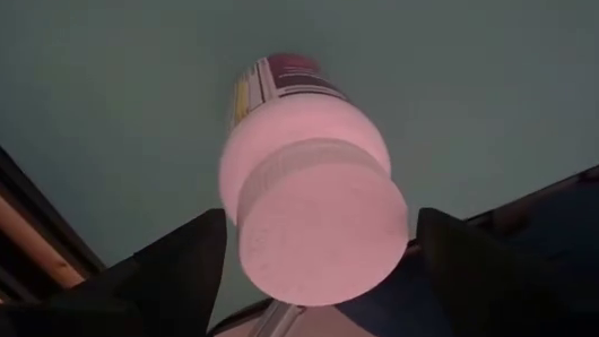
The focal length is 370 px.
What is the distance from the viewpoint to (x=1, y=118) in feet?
0.64

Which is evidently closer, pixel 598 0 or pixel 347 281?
pixel 347 281

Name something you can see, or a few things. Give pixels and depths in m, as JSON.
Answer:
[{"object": "white medicine bottle", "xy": [304, 171], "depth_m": 0.108}]

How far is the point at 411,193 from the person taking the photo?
258 millimetres

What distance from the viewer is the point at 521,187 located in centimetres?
26.6

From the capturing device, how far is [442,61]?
0.21 meters

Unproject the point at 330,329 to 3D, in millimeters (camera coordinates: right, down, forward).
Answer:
(27, 139, 318)

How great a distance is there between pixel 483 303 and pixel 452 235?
1.6 centimetres

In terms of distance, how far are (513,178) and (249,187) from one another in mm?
221

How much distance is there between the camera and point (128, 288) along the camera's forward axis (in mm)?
61

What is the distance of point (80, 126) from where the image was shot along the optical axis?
204mm

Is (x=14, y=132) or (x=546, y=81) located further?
(x=546, y=81)

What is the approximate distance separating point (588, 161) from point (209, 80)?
0.865 ft

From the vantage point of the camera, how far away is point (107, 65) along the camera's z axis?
19.1cm

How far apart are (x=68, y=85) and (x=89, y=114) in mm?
19

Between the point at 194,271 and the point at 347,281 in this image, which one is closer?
the point at 194,271

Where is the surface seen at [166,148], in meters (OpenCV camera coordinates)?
(-0.080, -0.012, 0.218)

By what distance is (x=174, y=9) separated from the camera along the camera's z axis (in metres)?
0.18
